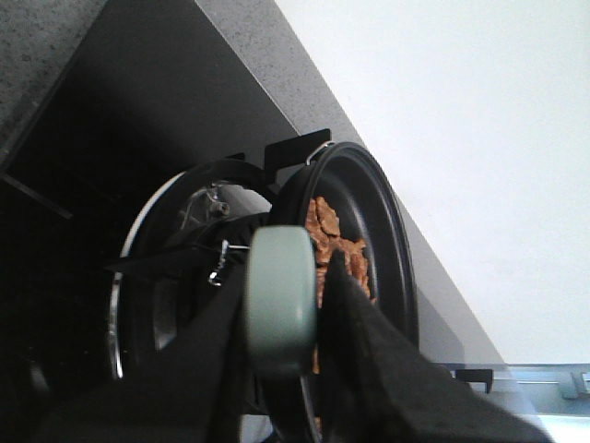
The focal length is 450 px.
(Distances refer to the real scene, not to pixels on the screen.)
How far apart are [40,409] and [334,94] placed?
1.242 ft

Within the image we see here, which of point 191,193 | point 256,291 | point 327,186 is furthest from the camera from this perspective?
point 327,186

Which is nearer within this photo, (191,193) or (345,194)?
(191,193)

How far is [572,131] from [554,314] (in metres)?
0.510

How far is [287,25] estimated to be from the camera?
0.403m

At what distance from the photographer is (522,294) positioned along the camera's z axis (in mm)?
794

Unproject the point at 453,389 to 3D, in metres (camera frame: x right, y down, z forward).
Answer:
(0.024, 0.029, 0.070)

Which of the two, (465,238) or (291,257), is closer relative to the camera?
(291,257)

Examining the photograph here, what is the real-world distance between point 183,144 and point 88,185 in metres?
0.069

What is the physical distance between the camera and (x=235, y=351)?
8.8 centimetres

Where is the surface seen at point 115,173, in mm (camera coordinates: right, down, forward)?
(-85, -13, 216)

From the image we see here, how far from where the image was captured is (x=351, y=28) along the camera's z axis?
0.403 meters

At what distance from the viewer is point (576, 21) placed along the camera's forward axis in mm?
364

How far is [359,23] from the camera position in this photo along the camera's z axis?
39.8cm

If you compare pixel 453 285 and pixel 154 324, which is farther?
pixel 453 285

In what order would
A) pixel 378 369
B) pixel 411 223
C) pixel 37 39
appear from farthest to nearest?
pixel 411 223, pixel 37 39, pixel 378 369

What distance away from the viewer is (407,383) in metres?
0.069

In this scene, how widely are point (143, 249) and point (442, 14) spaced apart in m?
0.313

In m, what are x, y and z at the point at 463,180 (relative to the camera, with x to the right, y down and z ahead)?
(0.206, -0.025, 0.557)

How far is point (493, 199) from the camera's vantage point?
580mm

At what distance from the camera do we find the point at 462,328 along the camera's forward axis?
78.4cm

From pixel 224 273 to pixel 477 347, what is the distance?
0.818m
